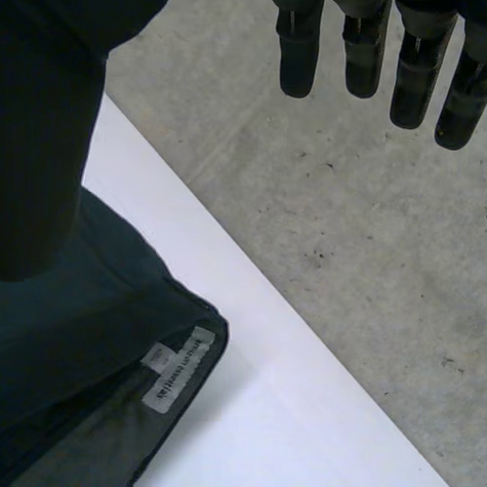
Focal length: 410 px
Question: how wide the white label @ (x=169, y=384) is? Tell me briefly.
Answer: Looks like 2 cm.

